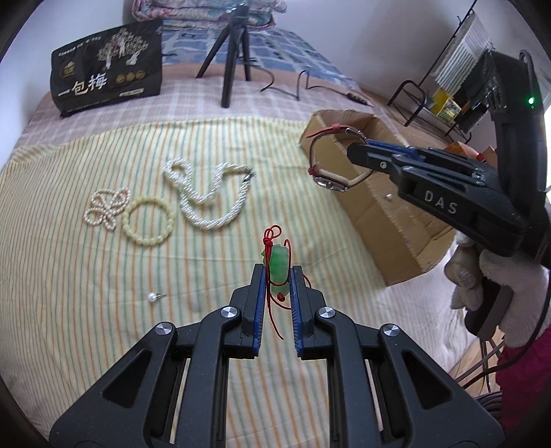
* **depth reading for point (255, 197):** 244 millimeters.
* **depth reading for point (356, 53):** 1308 millimeters.
* **depth reading for point (277, 68):** 520 millimeters.
* **depth reading for point (438, 186):** 83 millimeters.
* **depth reading for point (137, 303):** 151 millimeters.
* **depth reading for point (380, 215):** 217 millimeters.
* **distance camera to point (323, 276):** 220 millimeters.
